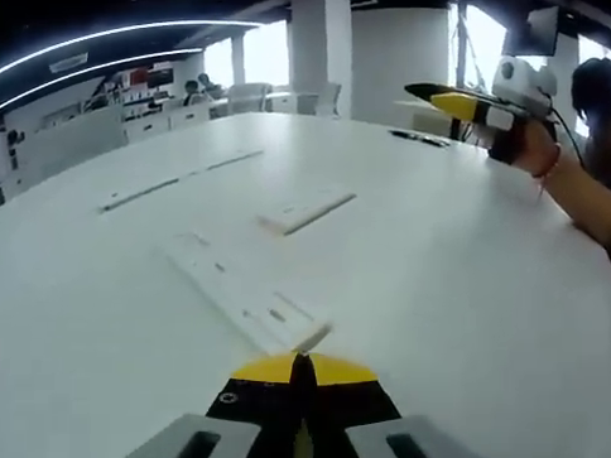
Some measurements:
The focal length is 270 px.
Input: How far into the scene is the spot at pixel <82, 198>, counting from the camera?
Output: 34.2 cm
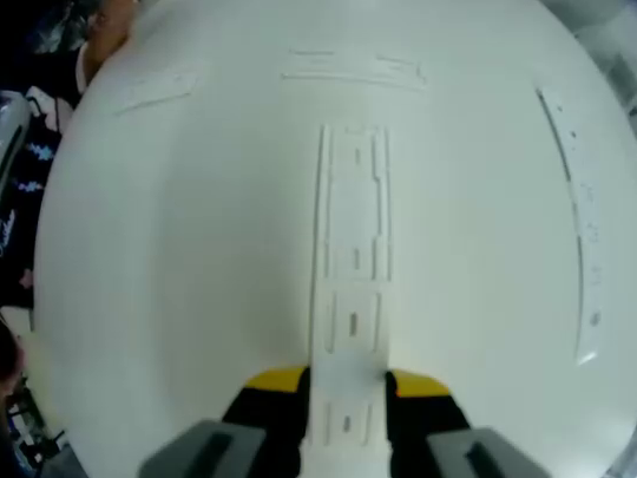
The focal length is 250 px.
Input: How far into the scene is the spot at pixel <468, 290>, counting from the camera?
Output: 12.4 cm
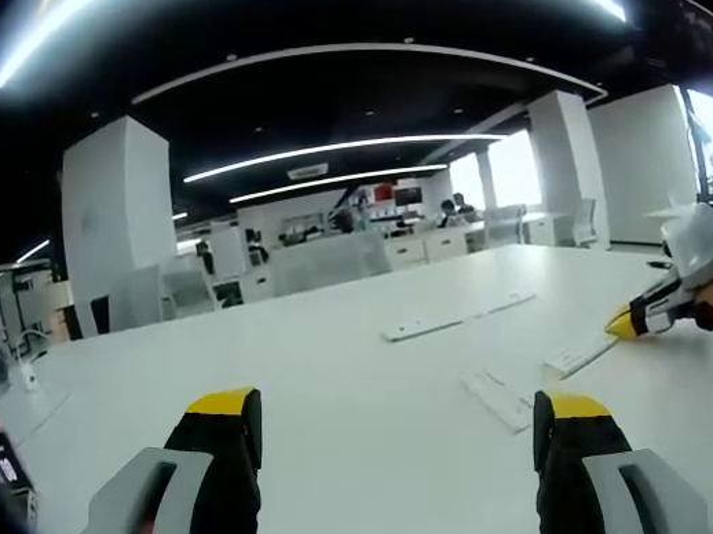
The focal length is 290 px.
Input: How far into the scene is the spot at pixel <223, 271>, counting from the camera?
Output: 227.6 cm
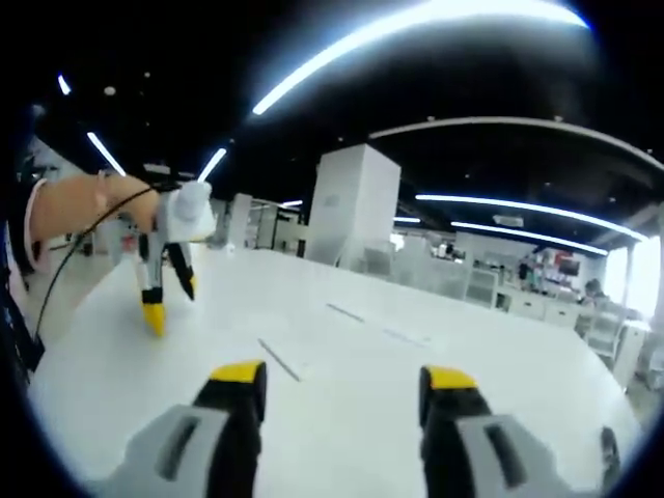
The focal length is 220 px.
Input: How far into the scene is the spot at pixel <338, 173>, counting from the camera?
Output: 336.9 cm
